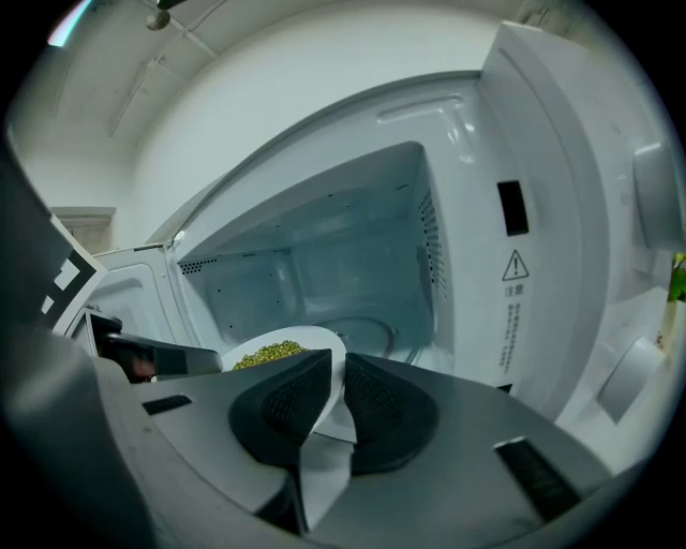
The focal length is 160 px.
How far would I have to move to get from the surface at 385,227 to the surface at 343,264 in a straight line? Give it in cm.
Answer: Best guess: 12.0 cm.
Am I right that the surface at 343,264 is closer to the camera than the surface at 463,369, or not? (yes/no)
Answer: no
Find the real distance, not the image one, between the surface at 391,240 and the surface at 293,292. Give it in cm.
Answer: 25.9 cm or so.
Tell me how far into the scene the surface at 385,227 sits, measured from the camera. Give it in cm.
Answer: The surface at 385,227 sits about 30.5 cm away.
